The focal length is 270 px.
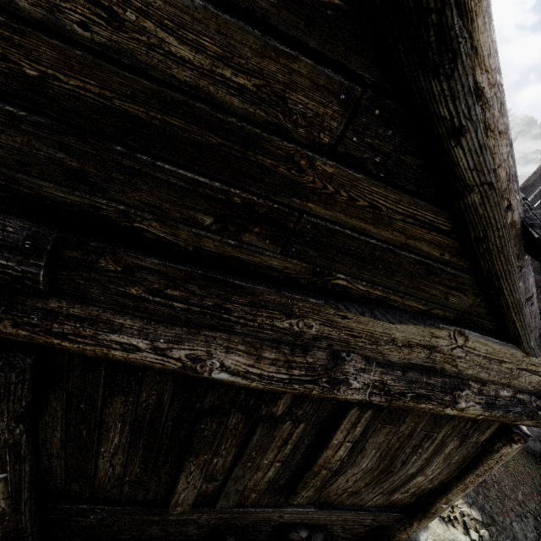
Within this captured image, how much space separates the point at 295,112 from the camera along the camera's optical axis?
1154 mm

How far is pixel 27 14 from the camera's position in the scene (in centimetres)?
94

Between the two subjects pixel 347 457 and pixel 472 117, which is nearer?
pixel 472 117

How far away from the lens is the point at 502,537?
7.07 metres

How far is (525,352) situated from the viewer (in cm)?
226

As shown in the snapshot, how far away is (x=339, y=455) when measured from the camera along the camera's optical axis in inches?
99.2

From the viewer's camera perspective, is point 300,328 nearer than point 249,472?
Yes

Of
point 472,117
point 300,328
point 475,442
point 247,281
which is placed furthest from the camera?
point 475,442

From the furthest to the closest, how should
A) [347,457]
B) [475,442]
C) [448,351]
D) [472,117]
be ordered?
1. [475,442]
2. [347,457]
3. [448,351]
4. [472,117]

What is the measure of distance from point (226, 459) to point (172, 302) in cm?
185

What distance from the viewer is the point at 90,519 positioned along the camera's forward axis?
278cm

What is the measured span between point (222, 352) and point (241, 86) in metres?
1.46

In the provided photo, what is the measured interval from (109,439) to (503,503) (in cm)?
1094

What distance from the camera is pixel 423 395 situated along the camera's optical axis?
2152 mm

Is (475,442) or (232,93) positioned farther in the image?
(475,442)

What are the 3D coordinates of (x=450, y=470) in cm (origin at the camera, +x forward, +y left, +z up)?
(313, -209, -231)

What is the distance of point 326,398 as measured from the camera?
7.24ft

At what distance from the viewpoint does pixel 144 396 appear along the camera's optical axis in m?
2.07

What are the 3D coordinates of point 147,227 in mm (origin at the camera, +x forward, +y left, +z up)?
(1468, 667, 232)

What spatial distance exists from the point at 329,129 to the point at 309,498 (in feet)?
11.5

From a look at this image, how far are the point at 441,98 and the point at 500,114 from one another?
30 centimetres

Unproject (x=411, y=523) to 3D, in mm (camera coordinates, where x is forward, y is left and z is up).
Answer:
(3719, -1935, -3481)

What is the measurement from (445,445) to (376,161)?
310cm
